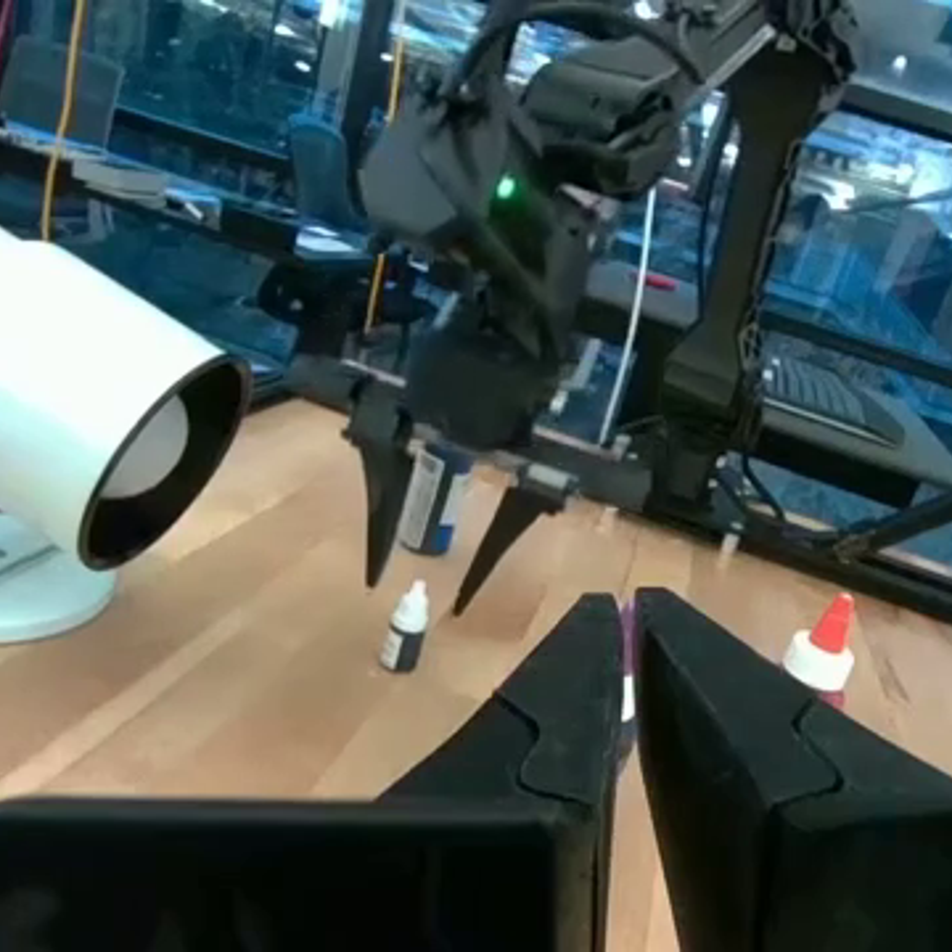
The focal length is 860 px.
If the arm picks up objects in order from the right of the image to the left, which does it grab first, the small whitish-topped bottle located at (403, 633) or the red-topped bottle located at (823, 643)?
the red-topped bottle

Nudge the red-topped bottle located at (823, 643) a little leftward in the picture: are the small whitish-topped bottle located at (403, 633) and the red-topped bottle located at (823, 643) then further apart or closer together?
closer together

